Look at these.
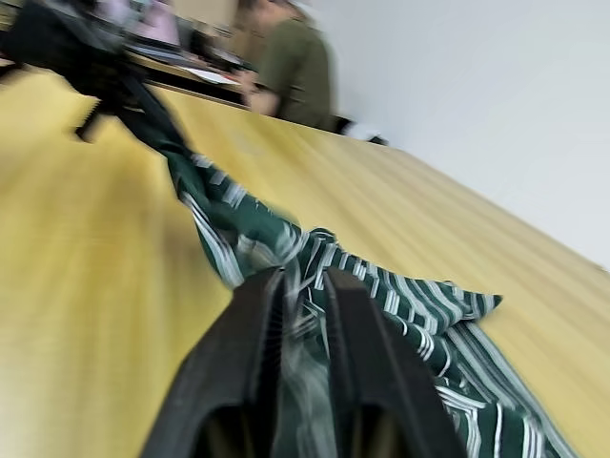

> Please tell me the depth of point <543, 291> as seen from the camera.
17.3 inches.
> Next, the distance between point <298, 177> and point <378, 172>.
10.8 inches.
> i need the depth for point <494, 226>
25.1 inches.
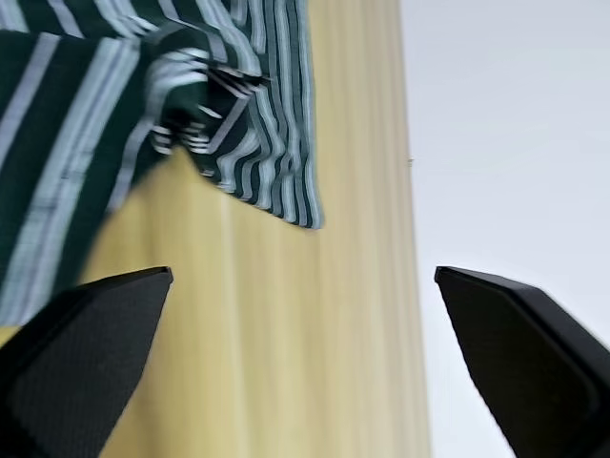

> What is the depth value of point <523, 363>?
2.4 inches.
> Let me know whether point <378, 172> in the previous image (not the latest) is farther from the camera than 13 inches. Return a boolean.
True
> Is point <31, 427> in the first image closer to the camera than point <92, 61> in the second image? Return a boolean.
False
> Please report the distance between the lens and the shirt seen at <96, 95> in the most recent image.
4.8 inches.
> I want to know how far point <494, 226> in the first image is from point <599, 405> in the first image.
17.3 inches.
